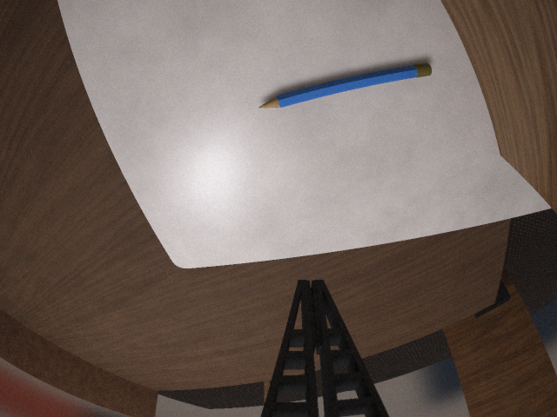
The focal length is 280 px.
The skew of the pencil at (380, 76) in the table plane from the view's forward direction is 76°.
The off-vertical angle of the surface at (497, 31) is 0°.
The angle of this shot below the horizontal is 50°.
